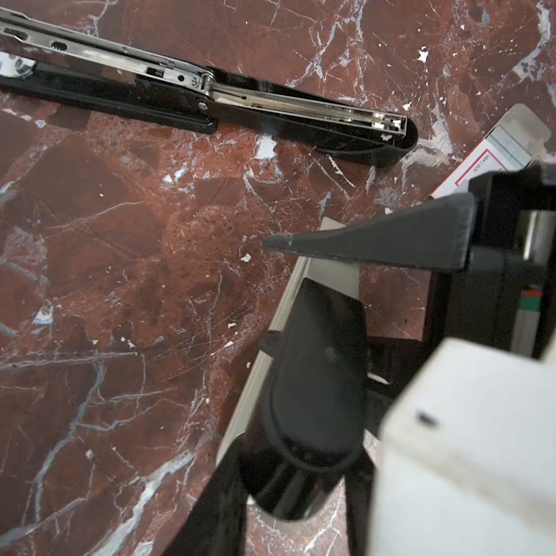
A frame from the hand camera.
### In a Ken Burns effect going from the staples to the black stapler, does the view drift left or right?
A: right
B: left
B: left

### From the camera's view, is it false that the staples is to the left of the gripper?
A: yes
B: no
A: yes

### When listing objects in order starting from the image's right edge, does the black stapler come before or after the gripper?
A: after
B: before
A: after

